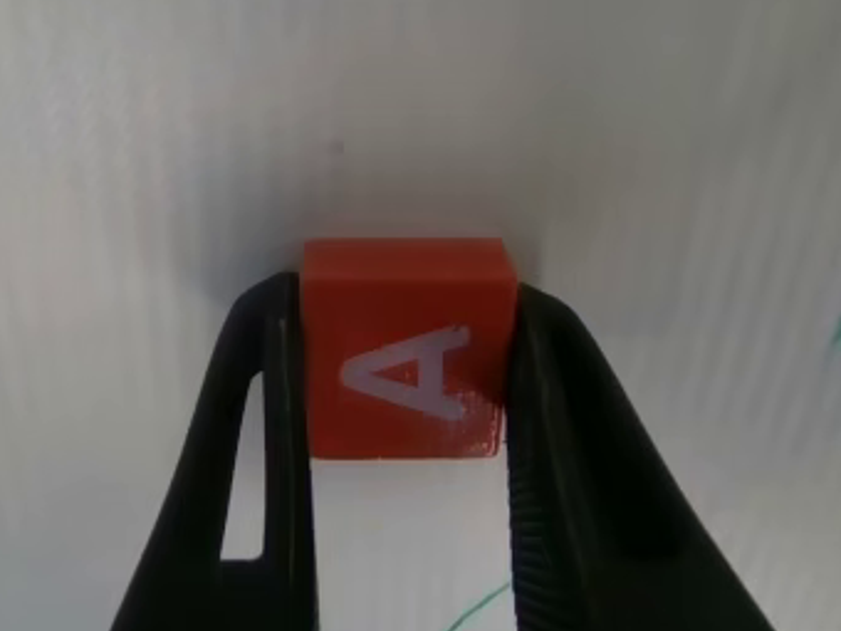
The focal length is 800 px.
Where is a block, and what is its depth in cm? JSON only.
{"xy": [404, 360], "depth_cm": 10.9}
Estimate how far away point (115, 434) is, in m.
0.13
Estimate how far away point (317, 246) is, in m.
0.11
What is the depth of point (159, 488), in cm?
14.0
